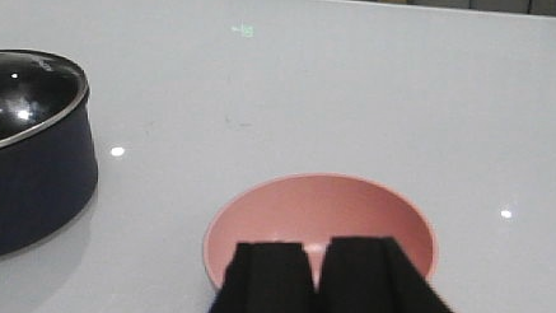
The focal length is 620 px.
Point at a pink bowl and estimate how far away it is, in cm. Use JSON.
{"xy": [307, 208], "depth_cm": 42.8}
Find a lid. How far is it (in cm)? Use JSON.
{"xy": [23, 92], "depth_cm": 46.0}
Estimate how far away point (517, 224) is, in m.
0.47
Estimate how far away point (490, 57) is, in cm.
74.0
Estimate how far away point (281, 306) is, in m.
0.10
